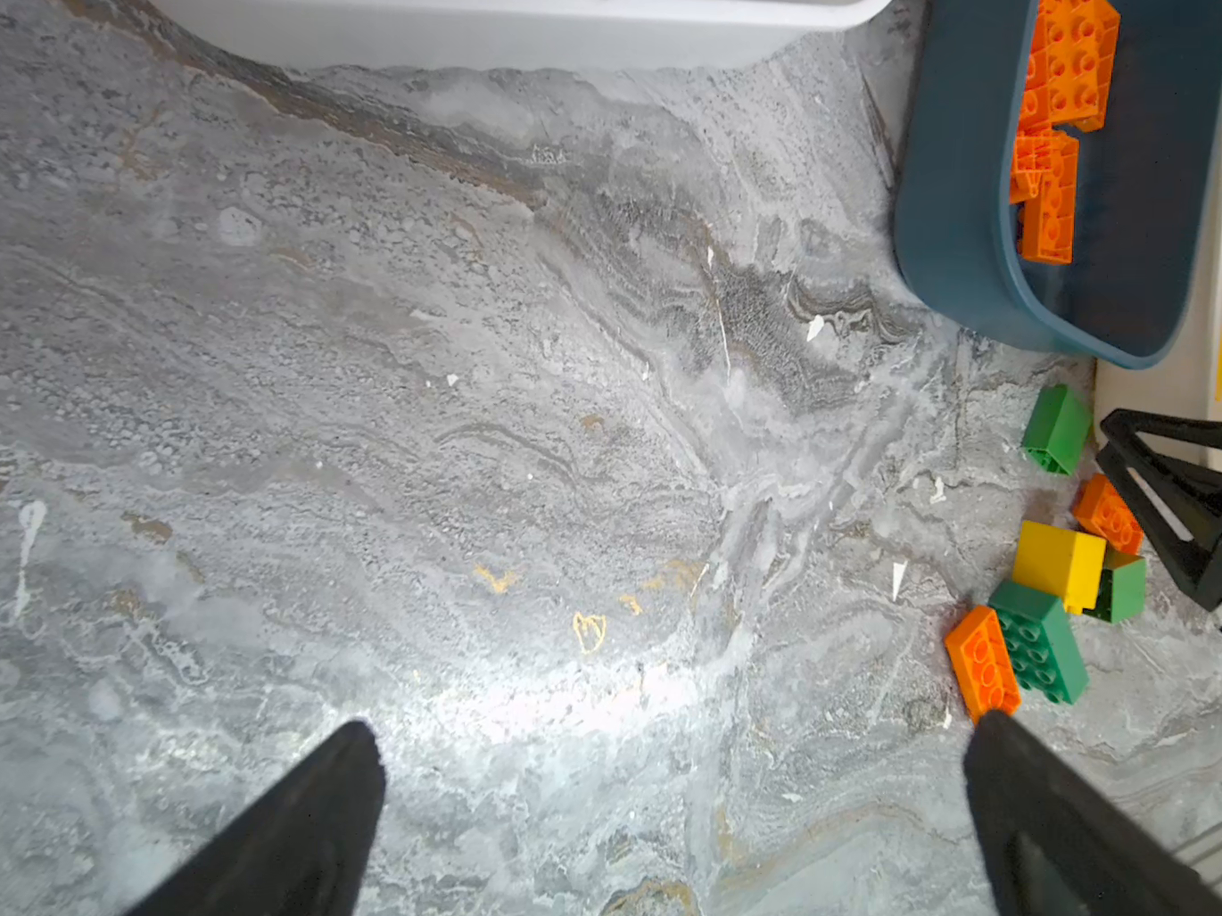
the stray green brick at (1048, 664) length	6.9 centimetres
